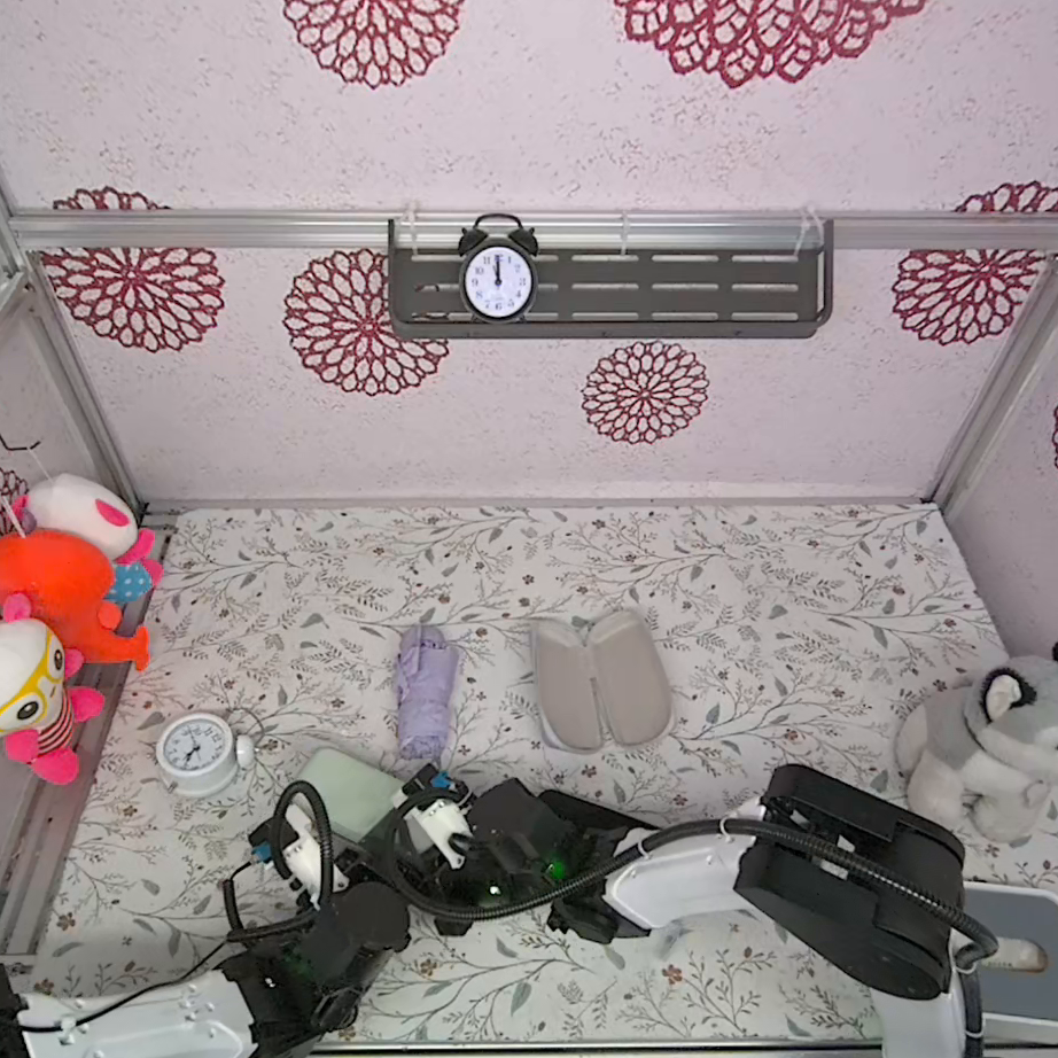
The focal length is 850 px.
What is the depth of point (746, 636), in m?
1.10
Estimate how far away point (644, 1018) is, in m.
0.81
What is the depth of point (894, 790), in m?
0.96
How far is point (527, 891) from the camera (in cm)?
75.4
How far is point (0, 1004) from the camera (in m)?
0.47
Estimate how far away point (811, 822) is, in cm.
56.3
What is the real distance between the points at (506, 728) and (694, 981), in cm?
33.5
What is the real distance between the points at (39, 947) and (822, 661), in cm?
93.4
